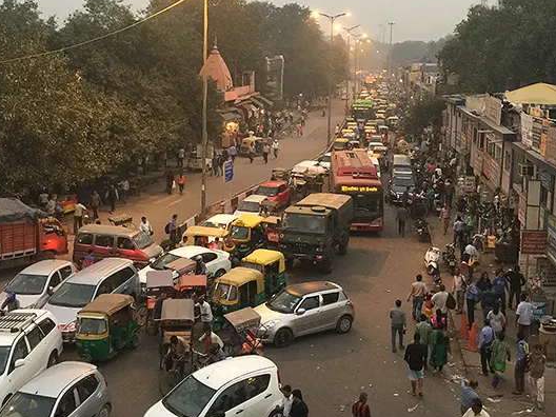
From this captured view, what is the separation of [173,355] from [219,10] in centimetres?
4916

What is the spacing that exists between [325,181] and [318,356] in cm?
2255

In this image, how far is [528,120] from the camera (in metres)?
21.1

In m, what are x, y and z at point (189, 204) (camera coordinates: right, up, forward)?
(-4.42, 0.18, 35.38)

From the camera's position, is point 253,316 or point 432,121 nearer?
point 253,316

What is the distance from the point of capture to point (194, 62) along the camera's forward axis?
47241 millimetres

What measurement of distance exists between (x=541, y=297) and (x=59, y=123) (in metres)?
18.2

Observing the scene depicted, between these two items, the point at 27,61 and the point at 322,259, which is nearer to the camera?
the point at 322,259

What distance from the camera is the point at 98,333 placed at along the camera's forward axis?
15332 millimetres

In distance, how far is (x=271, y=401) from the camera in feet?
41.0

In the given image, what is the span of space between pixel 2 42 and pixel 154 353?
16095 mm

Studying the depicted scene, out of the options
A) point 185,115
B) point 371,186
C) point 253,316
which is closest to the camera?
point 253,316

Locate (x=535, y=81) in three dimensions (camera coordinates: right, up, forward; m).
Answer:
(14.65, 7.22, 40.28)

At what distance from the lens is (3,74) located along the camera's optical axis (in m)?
26.5

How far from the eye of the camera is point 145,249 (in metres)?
23.0

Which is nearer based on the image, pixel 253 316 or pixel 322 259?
pixel 253 316

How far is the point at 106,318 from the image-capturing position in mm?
15331

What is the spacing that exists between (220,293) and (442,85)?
164 feet

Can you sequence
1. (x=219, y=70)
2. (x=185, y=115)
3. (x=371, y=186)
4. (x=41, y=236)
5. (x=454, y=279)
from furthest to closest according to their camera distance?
(x=185, y=115), (x=219, y=70), (x=371, y=186), (x=41, y=236), (x=454, y=279)

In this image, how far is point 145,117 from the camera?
123ft

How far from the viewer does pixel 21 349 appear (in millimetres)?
13723

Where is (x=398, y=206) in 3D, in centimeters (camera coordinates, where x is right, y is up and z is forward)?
(609, 8, 3585)

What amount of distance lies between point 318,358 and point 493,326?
13.2 ft
